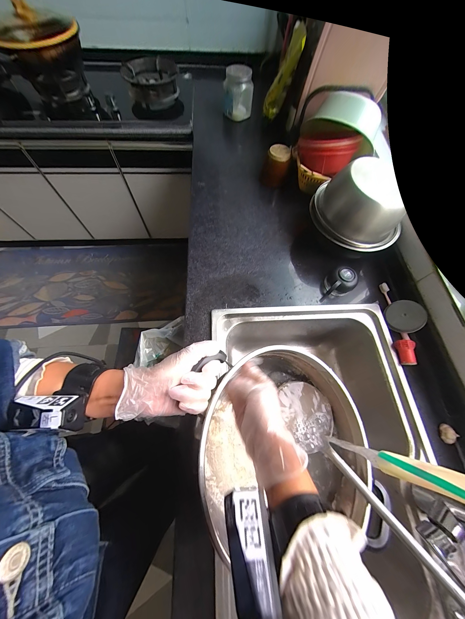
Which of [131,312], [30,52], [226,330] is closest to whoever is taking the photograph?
[226,330]

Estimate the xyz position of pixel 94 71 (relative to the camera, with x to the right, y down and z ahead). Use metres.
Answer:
(-0.700, -1.208, 1.064)

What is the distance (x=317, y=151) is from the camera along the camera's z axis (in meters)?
0.597

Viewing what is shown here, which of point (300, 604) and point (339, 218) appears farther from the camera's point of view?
point (339, 218)

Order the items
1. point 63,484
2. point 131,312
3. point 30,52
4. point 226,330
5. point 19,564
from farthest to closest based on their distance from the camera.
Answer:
point 131,312 → point 30,52 → point 226,330 → point 63,484 → point 19,564

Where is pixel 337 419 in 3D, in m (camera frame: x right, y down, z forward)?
(0.197, 0.205, 0.393)

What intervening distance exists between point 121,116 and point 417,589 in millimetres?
1740

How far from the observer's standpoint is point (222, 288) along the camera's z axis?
57.0cm

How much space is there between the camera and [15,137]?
83.0cm

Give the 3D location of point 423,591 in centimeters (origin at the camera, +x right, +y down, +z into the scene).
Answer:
(32.2, 47.8, 35.6)

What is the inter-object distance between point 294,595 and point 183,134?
3.895ft

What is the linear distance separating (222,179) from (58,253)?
1.437 m

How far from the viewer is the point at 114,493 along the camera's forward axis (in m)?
0.538

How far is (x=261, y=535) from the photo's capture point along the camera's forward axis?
163mm

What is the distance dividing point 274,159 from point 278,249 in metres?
0.306

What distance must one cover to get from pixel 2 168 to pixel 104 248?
1.946 ft

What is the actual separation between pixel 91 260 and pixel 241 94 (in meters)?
1.318

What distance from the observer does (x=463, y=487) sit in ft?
0.591

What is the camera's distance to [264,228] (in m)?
0.663

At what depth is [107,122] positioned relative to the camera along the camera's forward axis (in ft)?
2.685

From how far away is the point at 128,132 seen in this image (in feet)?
2.791

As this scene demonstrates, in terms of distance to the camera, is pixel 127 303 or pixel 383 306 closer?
pixel 383 306

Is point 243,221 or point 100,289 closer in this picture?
point 243,221
